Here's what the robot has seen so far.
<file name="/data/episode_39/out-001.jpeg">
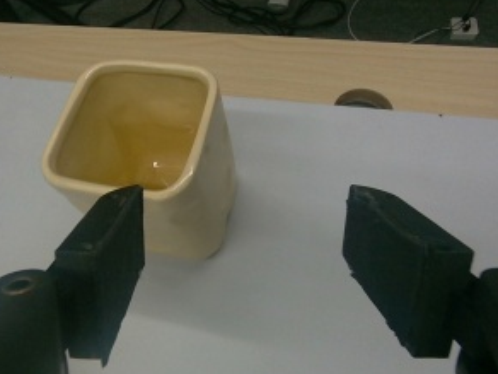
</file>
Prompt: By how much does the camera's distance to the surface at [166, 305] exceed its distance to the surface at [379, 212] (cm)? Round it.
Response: 16 cm

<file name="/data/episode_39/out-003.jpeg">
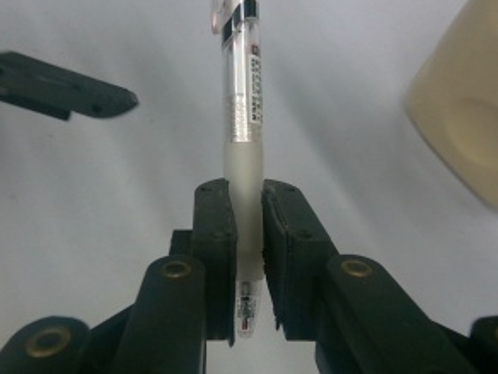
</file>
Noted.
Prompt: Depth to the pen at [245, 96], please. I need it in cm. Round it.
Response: 9 cm

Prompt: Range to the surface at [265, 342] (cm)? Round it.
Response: 18 cm

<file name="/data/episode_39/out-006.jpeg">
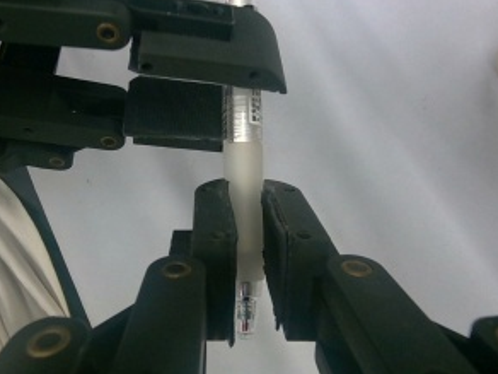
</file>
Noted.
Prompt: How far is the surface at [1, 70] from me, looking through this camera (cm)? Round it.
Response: 11 cm

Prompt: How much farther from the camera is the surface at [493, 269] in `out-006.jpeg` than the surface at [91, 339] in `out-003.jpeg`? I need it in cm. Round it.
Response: 12 cm

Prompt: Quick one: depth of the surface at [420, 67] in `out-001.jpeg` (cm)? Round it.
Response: 33 cm

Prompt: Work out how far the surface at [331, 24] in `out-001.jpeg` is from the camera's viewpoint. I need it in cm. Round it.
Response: 114 cm

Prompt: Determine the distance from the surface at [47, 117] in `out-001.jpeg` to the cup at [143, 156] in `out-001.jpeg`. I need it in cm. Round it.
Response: 14 cm

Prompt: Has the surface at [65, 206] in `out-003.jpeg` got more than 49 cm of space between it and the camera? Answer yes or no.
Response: no

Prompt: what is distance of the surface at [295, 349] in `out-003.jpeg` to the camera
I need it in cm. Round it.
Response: 18 cm

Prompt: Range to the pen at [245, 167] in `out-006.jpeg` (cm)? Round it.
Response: 9 cm

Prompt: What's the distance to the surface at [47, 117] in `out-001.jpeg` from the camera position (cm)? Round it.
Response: 34 cm

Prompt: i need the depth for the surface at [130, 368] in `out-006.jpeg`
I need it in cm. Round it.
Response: 5 cm

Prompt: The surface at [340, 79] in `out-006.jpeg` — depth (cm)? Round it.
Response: 20 cm

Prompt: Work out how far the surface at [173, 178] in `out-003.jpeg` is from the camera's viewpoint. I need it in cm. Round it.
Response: 20 cm

